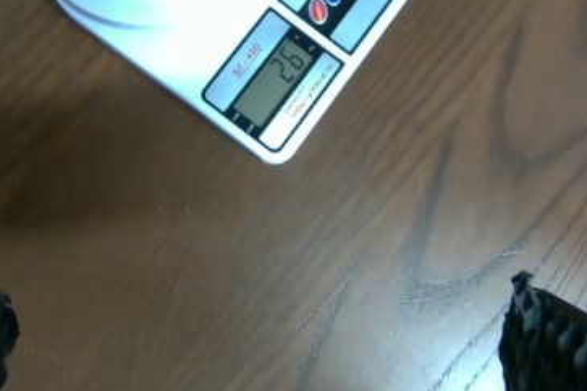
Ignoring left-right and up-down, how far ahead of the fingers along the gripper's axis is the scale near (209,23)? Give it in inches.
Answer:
8.9 in
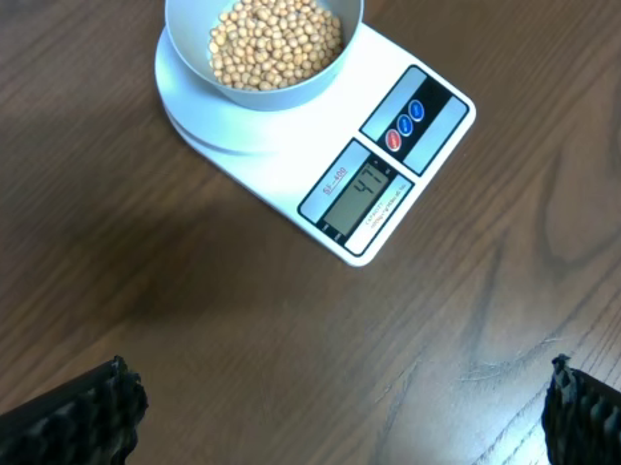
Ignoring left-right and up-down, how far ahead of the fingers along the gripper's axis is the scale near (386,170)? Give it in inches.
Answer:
8.9 in
